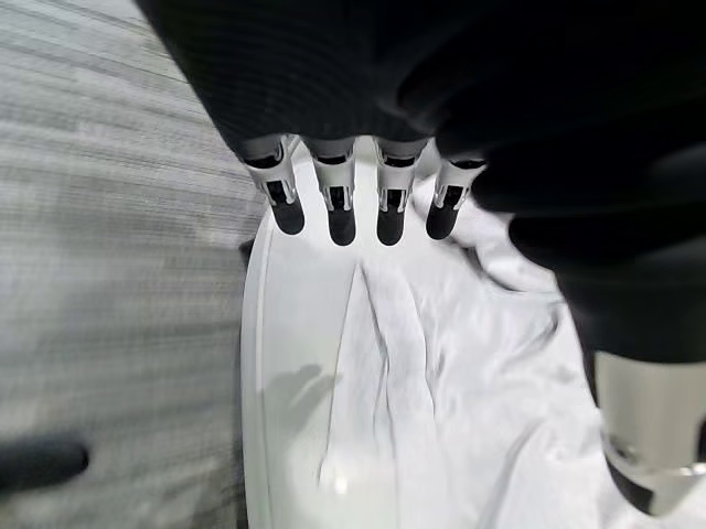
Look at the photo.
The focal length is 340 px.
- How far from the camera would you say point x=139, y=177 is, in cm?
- 53 cm
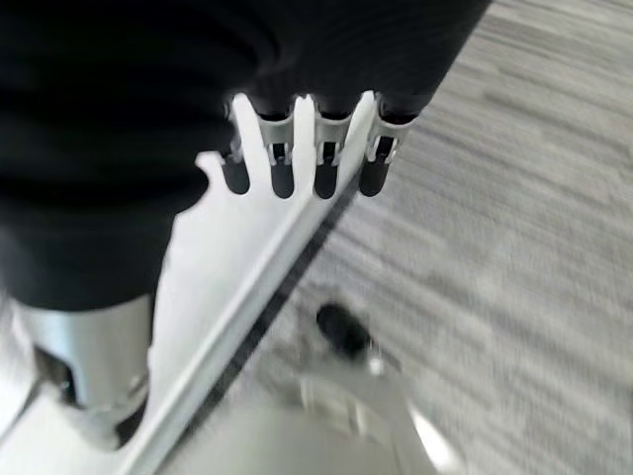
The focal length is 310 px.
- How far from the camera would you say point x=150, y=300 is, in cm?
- 7 cm
